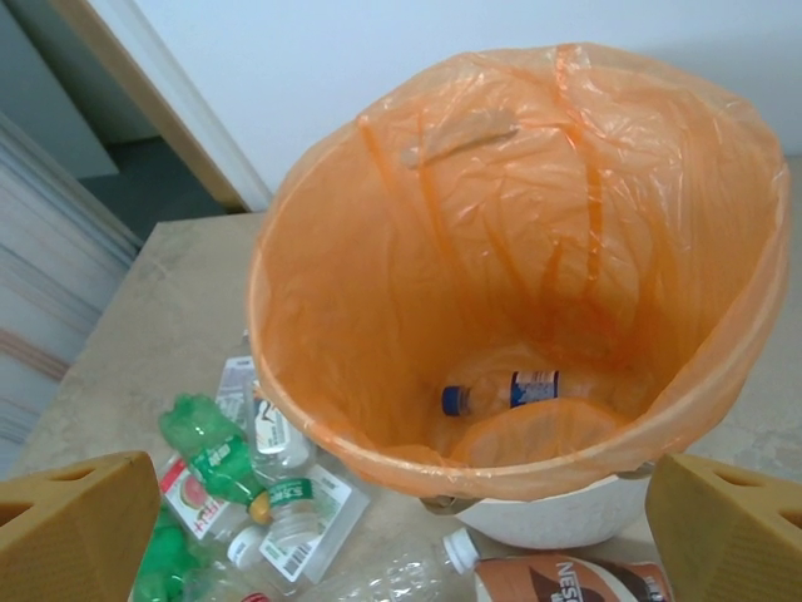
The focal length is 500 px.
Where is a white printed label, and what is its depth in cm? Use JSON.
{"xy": [184, 494], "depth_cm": 51.2}
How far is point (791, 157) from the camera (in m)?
0.557
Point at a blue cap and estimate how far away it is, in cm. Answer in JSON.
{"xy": [455, 395], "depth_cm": 46.5}
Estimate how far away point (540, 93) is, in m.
0.315
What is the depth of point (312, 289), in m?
0.338
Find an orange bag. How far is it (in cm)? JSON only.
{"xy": [567, 207], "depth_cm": 38.3}
